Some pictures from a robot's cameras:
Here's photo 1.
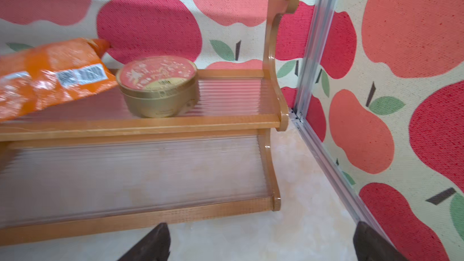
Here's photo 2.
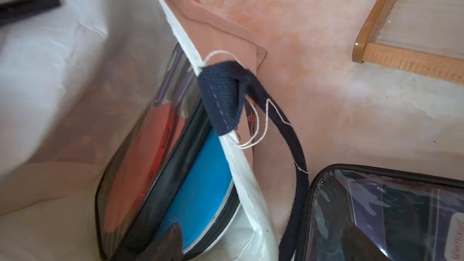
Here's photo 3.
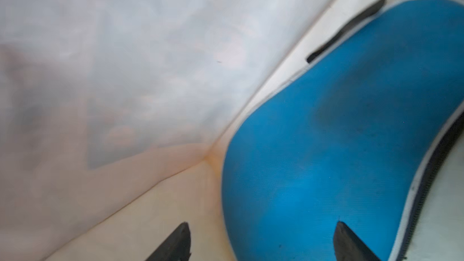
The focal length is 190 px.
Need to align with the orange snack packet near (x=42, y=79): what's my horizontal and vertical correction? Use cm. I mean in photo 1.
Left: 25.5 cm, up: 3.5 cm
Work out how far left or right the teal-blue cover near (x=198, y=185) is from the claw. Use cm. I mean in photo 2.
Left: 6.6 cm
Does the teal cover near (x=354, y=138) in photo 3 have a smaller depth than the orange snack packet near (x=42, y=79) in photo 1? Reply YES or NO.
YES
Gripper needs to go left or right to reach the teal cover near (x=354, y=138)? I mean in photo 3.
Right
